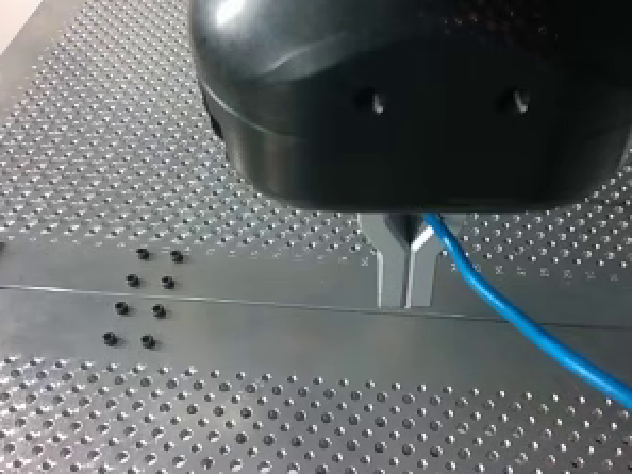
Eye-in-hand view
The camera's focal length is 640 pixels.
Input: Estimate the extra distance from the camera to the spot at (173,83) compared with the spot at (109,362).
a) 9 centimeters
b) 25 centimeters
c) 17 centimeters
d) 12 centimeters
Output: b) 25 centimeters
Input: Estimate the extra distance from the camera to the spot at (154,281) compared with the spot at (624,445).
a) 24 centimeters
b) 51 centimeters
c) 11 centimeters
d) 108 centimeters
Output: c) 11 centimeters
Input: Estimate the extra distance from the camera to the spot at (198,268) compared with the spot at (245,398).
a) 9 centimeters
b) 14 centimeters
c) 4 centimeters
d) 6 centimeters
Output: a) 9 centimeters
